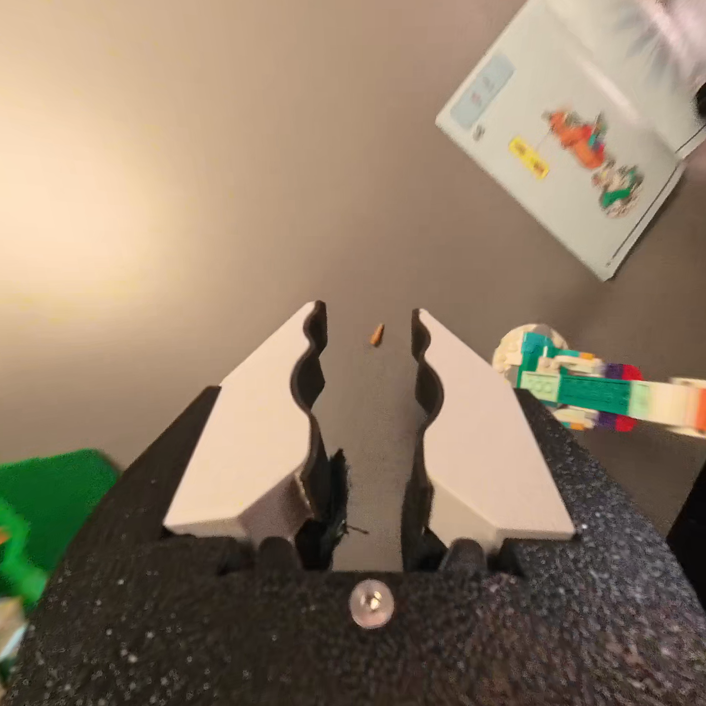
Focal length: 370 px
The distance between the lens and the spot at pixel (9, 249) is 19.7cm.
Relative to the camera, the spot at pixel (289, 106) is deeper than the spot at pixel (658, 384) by 8.3cm.
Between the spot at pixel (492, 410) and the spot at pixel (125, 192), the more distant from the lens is the spot at pixel (125, 192).
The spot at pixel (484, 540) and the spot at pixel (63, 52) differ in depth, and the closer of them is the spot at pixel (484, 540).
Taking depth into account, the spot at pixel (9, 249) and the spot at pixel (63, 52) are 11.1cm apart.
